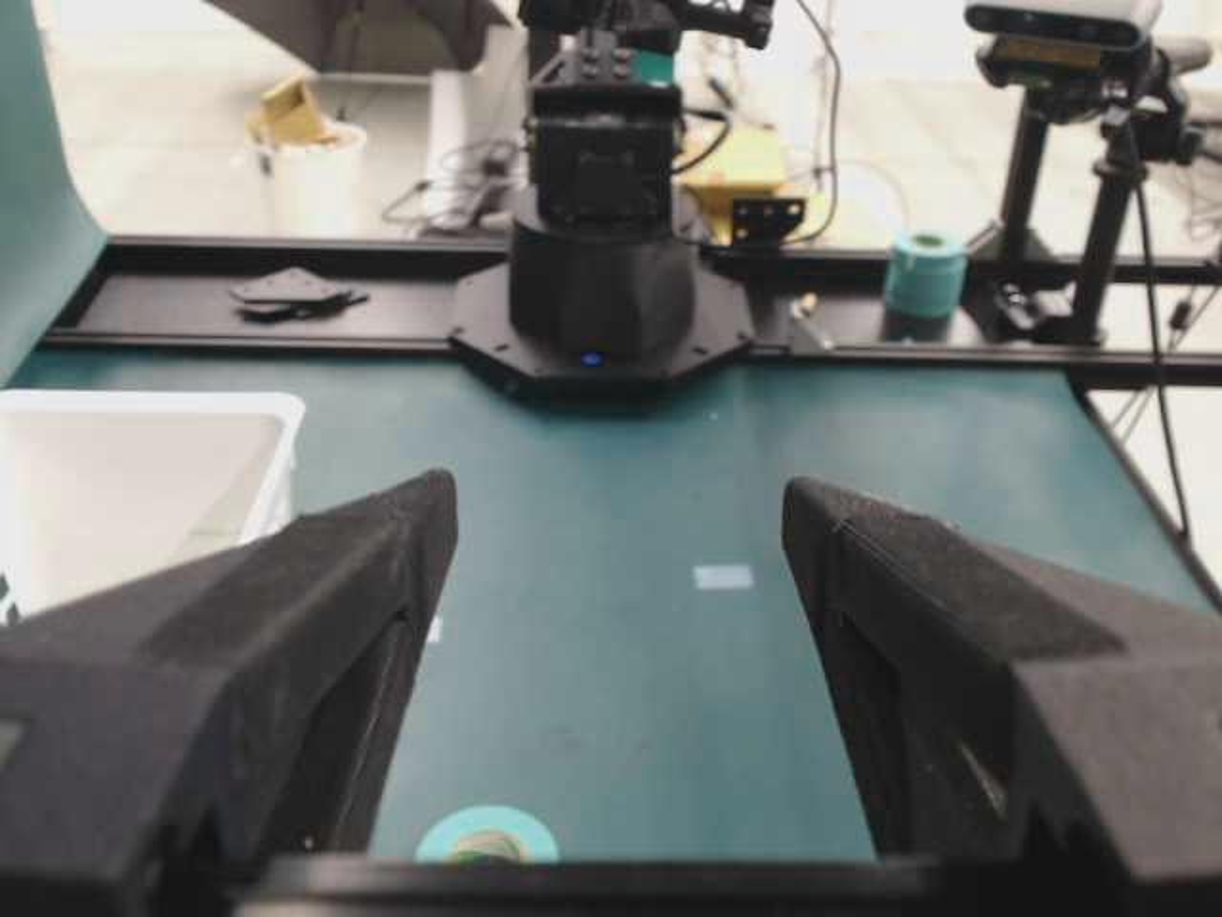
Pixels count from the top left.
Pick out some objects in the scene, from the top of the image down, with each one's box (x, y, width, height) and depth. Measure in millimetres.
1. teal tape roll: [886, 233, 82, 86], 899 mm
2. white plastic bin: [0, 390, 304, 227], 533 mm
3. teal tape roll: [416, 806, 143, 58], 474 mm

